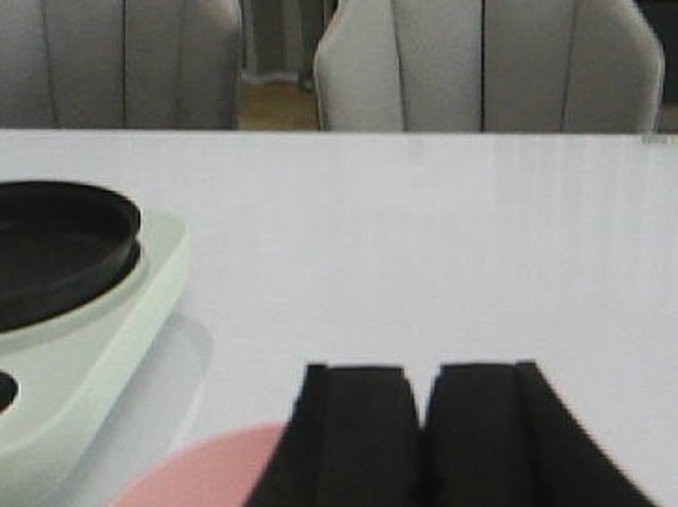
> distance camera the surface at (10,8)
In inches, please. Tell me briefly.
That's 61.7 inches.
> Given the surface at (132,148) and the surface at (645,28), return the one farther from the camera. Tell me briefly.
My answer is the surface at (645,28).
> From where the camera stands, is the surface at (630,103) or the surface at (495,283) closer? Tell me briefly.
Closer: the surface at (495,283)
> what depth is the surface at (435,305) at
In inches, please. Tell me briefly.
Its depth is about 23.6 inches.
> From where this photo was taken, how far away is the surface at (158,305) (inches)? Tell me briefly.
Around 19.9 inches.
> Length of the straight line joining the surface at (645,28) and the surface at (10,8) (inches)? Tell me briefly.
About 40.6 inches, straight-line.
